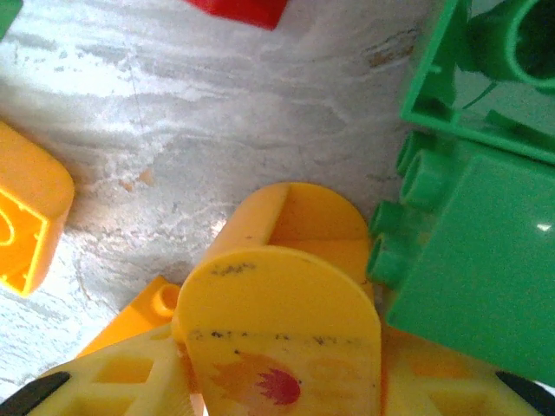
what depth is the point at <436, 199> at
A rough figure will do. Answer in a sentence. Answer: The camera is separated from the point at <436, 199> by 54 mm.
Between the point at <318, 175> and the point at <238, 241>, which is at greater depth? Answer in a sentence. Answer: Comparing the point at <318, 175> with the point at <238, 241>, the object at greater depth is the point at <318, 175>.
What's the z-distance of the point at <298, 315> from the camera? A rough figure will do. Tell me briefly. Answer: The camera depth at the point at <298, 315> is 59 mm.
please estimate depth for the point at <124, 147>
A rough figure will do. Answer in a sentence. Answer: The distance between the lens and the point at <124, 147> is 93 mm.
